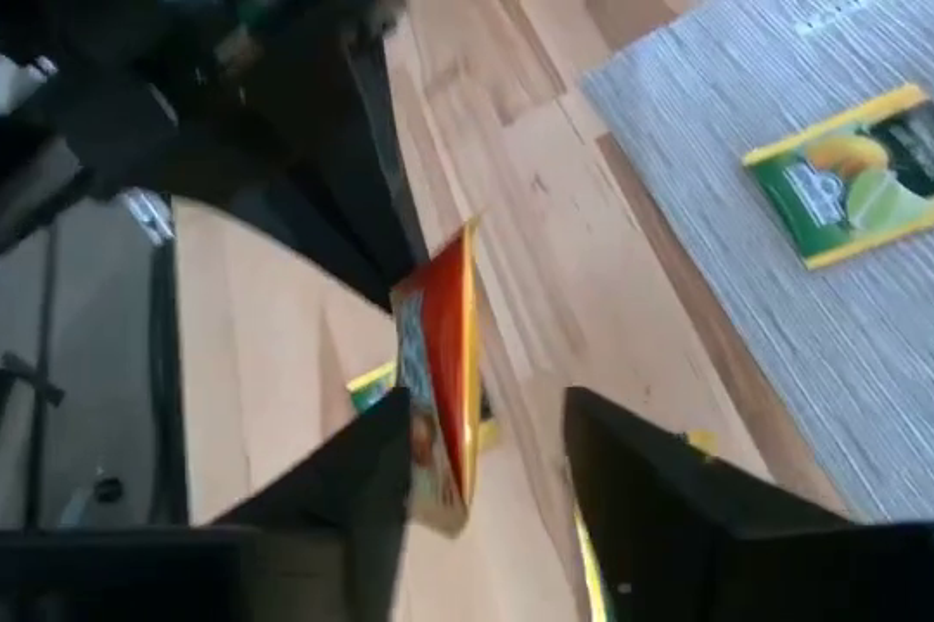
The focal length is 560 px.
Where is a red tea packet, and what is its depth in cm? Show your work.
Location: (436, 292)
Edge pixels: (433, 257), (441, 530)
Size in the image = sqrt((441 - 433)**2 + (530 - 257)**2) = 273 px
True size ~ 5.5 cm
Depth = focal length * true size / size in the image = 560 * 5.5 / 273 = 11.3 cm
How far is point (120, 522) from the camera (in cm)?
149.1
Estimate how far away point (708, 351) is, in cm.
25.2
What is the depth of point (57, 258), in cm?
209.1
